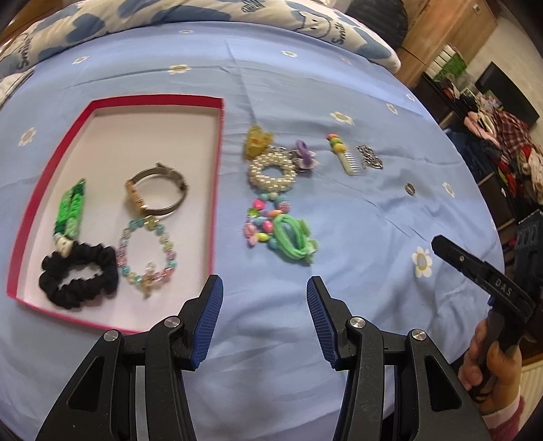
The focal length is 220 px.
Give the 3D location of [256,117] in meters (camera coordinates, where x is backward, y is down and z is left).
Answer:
(-0.298, -0.155, 0.022)

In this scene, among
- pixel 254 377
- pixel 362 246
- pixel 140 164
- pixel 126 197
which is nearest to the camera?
pixel 254 377

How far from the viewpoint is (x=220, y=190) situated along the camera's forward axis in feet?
0.740

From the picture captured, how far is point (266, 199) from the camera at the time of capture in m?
0.233

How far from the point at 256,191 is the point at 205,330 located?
7.03 inches

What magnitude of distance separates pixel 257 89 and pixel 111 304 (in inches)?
15.27

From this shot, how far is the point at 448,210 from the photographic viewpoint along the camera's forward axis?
1.172 feet

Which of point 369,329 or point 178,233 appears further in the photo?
point 178,233

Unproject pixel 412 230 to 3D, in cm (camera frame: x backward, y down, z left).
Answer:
(-28.5, 1.4, -21.8)

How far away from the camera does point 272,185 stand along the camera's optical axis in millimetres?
236

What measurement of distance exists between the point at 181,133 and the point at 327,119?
255 mm

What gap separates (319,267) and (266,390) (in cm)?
12.9

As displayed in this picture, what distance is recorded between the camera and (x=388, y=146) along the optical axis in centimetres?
39.5

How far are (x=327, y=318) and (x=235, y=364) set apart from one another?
0.371 feet

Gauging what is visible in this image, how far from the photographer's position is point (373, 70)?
28.09 inches

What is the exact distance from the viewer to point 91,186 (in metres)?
0.178

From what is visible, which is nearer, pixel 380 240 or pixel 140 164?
pixel 140 164

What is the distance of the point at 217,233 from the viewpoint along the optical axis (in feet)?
0.659

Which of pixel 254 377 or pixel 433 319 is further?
pixel 433 319

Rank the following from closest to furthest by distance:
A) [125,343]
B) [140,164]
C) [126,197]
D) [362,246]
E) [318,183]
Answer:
[125,343]
[126,197]
[140,164]
[362,246]
[318,183]

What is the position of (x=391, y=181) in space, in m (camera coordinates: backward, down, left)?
(-0.333, -0.069, -0.209)

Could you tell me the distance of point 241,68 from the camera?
36.9cm

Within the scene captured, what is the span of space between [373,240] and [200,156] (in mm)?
235
